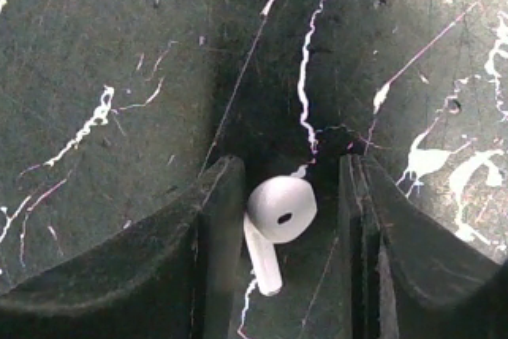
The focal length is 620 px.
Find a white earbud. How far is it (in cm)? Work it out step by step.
Pixel: (282, 201)
Edge pixels: (253, 267), (296, 177)
Size in the image = sqrt((296 - 253)^2 + (267 - 177)^2) = 100 px
Real size ≈ 2.6 cm
Depth = focal length * real size / size in the image = 620 * 2.6 / 100 = 16.1 cm
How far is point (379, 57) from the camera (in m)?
0.14
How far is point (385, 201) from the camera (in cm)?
10.7
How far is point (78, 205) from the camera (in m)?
0.16
